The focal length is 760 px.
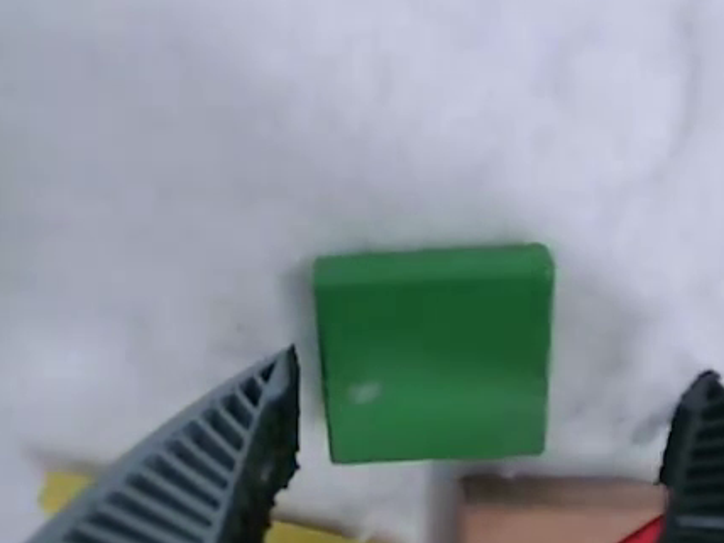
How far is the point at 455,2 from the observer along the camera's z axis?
0.106 m

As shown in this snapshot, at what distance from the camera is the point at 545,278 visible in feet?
0.377

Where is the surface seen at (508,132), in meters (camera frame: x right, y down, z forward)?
(0.022, -0.021, 0.114)

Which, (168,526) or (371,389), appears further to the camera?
(371,389)

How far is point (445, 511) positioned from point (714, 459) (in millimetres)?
59

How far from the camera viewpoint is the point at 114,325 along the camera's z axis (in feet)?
0.416

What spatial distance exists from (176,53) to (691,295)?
0.089 metres

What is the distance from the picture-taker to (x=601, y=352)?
130 mm

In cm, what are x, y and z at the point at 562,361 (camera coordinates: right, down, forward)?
(3.4, 1.5, 13.1)

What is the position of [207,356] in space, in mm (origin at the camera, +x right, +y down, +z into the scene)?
(-26, 14, 130)

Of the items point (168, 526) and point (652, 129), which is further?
point (652, 129)

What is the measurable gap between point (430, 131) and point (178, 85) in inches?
1.48

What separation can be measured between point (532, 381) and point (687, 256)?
32mm

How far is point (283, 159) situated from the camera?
11.5 cm

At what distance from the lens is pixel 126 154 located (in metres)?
0.114

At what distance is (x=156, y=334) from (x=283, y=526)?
0.146ft

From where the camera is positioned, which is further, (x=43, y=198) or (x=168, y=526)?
(x=43, y=198)

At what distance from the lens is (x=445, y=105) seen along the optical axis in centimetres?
11.2

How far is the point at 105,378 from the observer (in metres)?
0.131

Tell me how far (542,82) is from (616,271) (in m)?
0.034

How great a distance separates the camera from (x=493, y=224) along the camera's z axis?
120 mm
